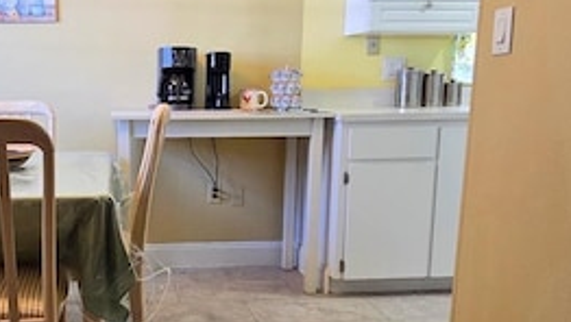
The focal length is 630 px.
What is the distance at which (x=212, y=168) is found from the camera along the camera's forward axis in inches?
143

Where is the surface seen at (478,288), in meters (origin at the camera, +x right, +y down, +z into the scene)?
(0.53, 0.38, 2.01)

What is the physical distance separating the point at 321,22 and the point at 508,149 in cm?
198

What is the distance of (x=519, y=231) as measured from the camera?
1.83 meters

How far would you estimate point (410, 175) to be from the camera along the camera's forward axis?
3224mm

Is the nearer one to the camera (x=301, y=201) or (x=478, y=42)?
(x=478, y=42)

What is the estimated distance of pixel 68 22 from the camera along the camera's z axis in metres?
3.30

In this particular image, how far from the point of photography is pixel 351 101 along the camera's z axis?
3732 mm

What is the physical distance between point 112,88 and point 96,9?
1.38ft

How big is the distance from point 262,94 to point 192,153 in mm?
507

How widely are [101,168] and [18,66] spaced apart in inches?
59.1

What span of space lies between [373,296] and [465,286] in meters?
1.22

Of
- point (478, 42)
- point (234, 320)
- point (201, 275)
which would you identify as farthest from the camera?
point (201, 275)

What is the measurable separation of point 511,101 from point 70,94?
227 centimetres

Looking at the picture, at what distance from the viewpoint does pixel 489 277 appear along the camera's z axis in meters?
1.96

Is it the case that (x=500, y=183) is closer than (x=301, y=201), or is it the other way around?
(x=500, y=183)

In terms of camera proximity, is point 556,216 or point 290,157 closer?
point 556,216

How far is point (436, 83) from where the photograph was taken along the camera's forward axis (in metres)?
3.69

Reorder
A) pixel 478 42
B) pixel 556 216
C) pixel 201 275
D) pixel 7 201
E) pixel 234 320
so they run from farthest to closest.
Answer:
pixel 201 275 > pixel 234 320 > pixel 478 42 > pixel 556 216 > pixel 7 201

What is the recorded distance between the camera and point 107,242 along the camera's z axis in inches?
62.9

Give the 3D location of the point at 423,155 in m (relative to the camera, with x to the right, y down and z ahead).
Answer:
(0.61, -0.01, 3.23)

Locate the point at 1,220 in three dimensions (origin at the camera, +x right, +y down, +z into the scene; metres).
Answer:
(-0.69, 0.14, 1.43)

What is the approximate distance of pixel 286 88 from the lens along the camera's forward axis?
353 cm
